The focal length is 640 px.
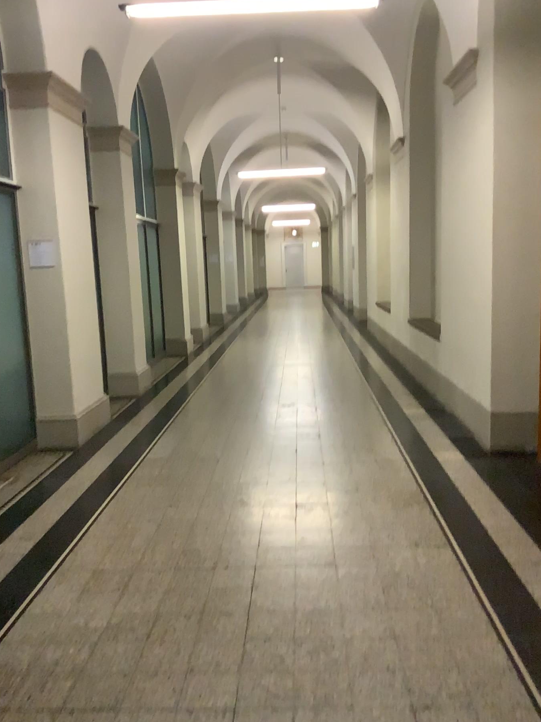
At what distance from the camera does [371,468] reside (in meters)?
4.57

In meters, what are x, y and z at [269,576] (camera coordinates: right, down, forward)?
(0.00, 1.03, 3.08)

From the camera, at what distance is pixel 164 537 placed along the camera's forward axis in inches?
141

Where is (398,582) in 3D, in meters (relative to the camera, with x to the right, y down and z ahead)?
(0.60, 1.03, 2.99)

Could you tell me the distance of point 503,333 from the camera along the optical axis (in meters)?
4.76

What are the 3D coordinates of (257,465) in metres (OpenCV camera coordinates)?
(-0.09, 0.77, 4.69)

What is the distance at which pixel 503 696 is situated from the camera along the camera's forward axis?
220cm

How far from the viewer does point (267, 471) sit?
15.0 ft

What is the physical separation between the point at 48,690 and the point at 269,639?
84 centimetres

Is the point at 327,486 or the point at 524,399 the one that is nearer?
the point at 327,486

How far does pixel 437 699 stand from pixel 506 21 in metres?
4.31

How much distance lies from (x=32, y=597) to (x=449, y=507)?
2353 mm

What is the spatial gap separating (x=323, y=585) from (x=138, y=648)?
889mm

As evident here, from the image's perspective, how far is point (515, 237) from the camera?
4659 mm

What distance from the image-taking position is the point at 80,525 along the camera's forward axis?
12.4 ft

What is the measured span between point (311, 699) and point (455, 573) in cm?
113

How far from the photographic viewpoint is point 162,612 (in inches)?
110

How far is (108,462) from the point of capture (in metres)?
4.89

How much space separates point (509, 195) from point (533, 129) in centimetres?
48
